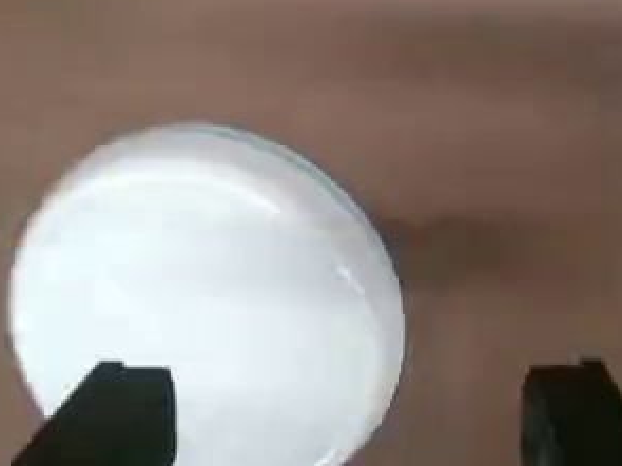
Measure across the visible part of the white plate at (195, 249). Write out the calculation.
Actual span ≈ 17.1 cm
Opposite edges: (51, 194), (369, 431)
Span in the image = sqrt((369 - 51)^2 + (431 - 194)^2) = 397 px
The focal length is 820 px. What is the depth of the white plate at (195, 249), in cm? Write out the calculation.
Depth = focal length * actual span / span in the image = 820 * 17.1 / 397 = 35.3 cm
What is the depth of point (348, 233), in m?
0.34
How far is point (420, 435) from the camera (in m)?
0.37
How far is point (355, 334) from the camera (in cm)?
34.6
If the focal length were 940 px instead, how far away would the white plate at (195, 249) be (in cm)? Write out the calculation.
Depth = focal length * actual span / span in the image = 940 * 17.1 / 397 = 40.5 cm
